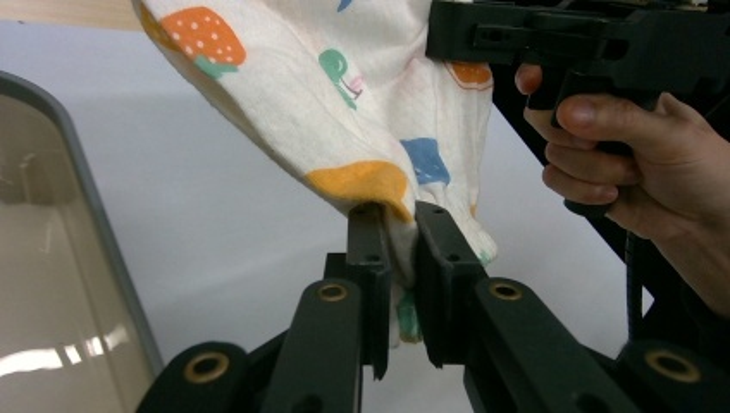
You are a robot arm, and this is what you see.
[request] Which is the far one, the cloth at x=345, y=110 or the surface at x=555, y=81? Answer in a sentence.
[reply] Of the cloth at x=345, y=110 and the surface at x=555, y=81, the camera is farther from the surface at x=555, y=81.
